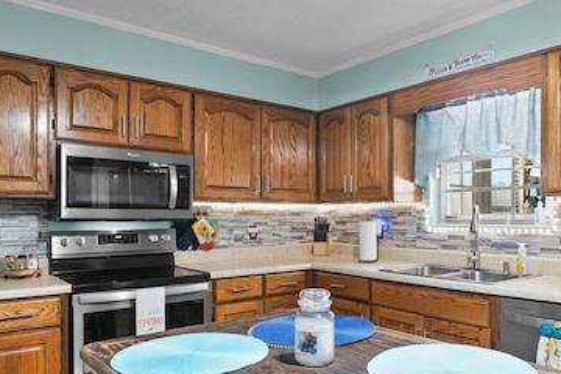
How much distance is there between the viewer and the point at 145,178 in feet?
10.8

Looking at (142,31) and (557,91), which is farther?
(142,31)

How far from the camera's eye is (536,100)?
2758 mm

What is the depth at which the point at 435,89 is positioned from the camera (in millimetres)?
3232

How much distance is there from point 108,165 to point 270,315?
6.03 ft

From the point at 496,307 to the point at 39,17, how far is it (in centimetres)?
311

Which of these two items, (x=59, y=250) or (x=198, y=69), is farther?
(x=198, y=69)

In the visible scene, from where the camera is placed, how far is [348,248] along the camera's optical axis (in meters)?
4.18

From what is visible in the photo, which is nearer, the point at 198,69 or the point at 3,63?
the point at 3,63

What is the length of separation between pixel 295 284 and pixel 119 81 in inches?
71.2

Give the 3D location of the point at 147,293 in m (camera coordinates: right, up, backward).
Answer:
(-0.76, -0.63, -2.83)

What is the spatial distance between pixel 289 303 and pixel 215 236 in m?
0.82

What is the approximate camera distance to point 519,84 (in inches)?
107

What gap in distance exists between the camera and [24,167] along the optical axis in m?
2.95

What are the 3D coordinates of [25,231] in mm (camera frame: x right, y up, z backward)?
(-1543, -290, -3141)

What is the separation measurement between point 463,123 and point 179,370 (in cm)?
271

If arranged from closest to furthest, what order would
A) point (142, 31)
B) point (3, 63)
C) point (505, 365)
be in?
point (505, 365) < point (3, 63) < point (142, 31)

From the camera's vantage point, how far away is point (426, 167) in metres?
3.48

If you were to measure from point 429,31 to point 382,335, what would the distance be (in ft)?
8.45

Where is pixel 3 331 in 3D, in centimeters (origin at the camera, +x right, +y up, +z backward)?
(-135, -72, -248)

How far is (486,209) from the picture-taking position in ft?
10.6

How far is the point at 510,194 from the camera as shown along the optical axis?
3082 mm

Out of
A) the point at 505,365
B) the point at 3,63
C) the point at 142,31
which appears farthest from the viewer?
the point at 142,31
